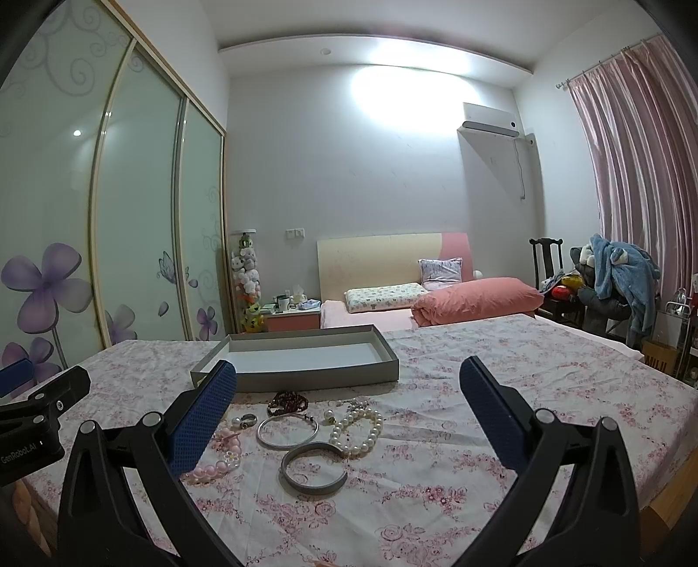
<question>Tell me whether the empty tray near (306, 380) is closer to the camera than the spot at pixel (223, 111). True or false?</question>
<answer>true</answer>
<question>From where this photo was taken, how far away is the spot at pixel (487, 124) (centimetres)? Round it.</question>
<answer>229</answer>
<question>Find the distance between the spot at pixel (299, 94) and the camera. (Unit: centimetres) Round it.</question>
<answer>229</answer>
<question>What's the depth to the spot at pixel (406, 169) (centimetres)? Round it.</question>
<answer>244</answer>
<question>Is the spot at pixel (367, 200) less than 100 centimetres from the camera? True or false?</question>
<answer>false</answer>
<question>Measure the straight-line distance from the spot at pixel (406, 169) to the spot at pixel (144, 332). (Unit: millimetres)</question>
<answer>2542</answer>
